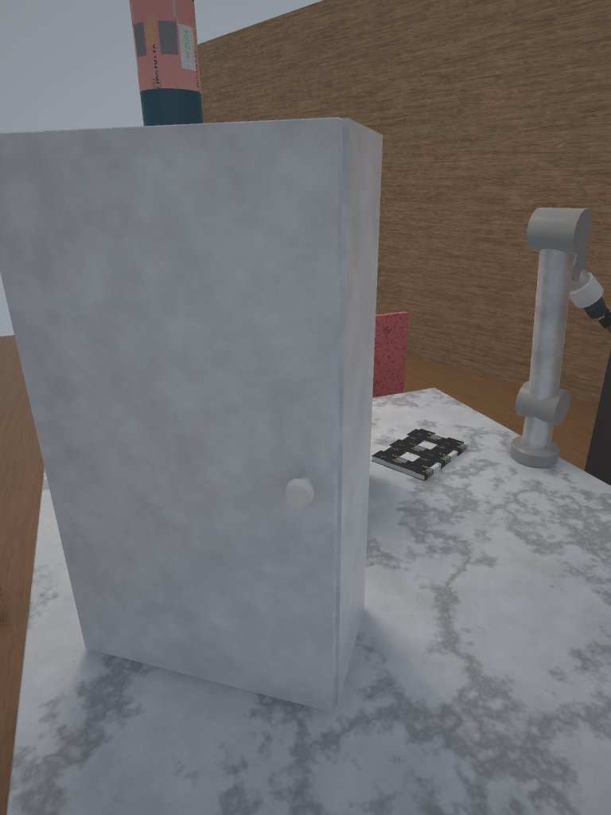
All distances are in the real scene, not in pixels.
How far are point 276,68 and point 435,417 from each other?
164.26 inches

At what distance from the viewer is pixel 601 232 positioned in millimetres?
2973

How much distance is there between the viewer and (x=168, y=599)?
648 mm

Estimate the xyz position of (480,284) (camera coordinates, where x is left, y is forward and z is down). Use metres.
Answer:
(-1.180, 3.594, -0.827)

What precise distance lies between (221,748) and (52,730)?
202 millimetres

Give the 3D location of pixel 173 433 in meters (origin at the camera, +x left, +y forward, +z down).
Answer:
(0.136, 0.551, 0.027)

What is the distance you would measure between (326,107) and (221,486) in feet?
14.260

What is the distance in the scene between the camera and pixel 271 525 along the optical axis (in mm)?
559

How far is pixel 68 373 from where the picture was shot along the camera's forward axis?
561 mm

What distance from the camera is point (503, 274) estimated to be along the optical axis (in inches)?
136.02

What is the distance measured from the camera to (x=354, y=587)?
68.5cm

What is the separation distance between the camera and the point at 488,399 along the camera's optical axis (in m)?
3.340

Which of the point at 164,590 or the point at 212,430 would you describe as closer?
the point at 212,430

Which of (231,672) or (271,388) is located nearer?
(271,388)

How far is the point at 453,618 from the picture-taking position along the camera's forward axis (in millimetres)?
778

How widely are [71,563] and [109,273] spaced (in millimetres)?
381

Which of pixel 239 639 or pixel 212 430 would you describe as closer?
pixel 212 430

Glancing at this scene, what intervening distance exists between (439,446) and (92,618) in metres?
0.831

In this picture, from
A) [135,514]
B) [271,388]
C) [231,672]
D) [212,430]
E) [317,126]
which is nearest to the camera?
[317,126]

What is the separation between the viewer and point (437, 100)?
11.394 ft

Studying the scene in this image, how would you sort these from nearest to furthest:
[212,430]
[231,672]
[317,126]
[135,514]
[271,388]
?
1. [317,126]
2. [271,388]
3. [212,430]
4. [135,514]
5. [231,672]

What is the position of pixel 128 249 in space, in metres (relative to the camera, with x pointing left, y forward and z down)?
(0.161, 0.487, -0.144)

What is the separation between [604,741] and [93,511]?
0.641m
